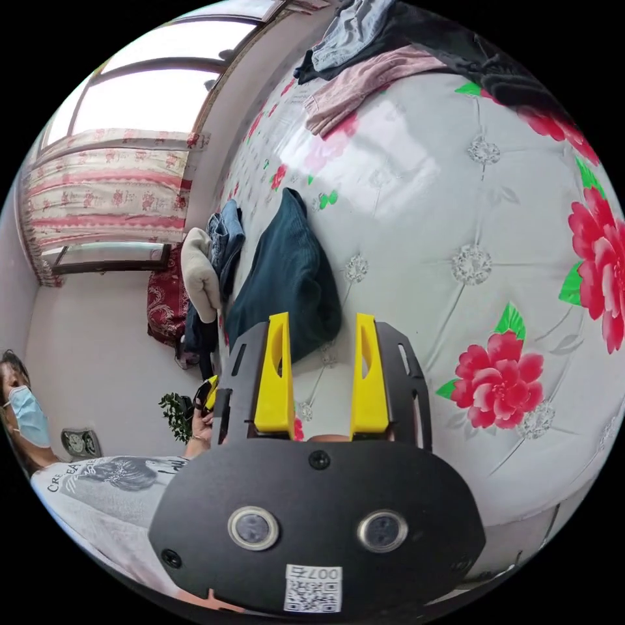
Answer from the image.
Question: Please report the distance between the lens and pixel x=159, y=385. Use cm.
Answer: 155.7

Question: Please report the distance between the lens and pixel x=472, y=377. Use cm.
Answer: 12.5

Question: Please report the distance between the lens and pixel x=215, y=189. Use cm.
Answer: 143.4

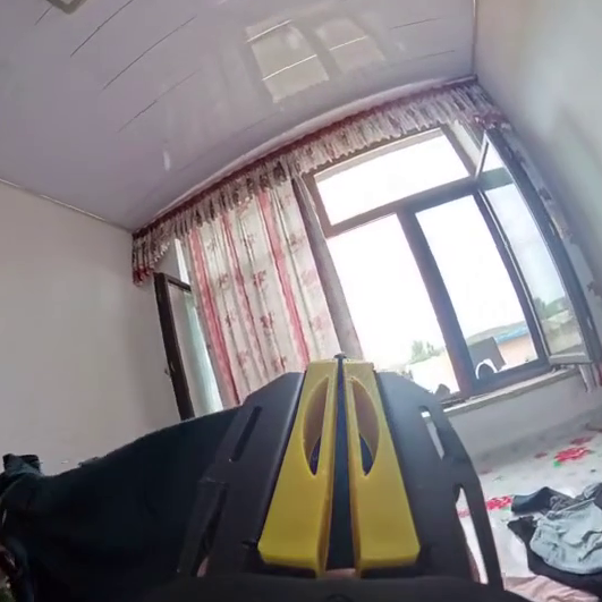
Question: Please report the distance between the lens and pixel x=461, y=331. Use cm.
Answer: 229.0

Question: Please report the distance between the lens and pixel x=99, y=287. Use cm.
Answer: 272.5

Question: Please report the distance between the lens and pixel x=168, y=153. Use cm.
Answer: 255.5

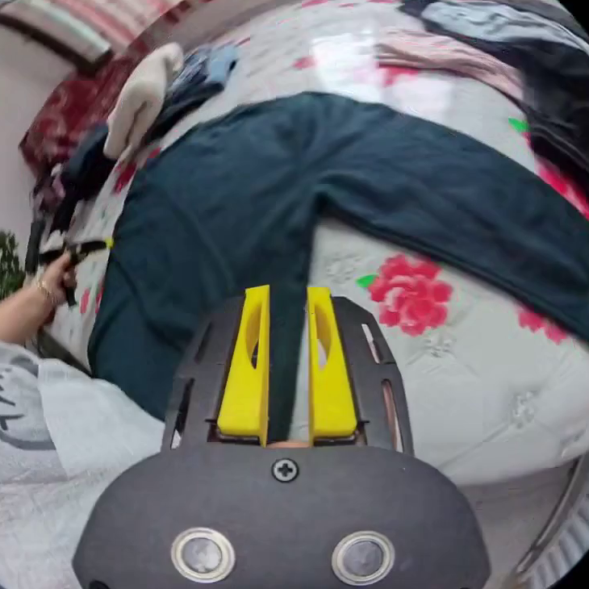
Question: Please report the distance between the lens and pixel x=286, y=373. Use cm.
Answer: 26.0

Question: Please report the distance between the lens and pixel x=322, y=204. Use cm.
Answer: 29.4

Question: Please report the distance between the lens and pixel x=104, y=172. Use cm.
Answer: 73.6

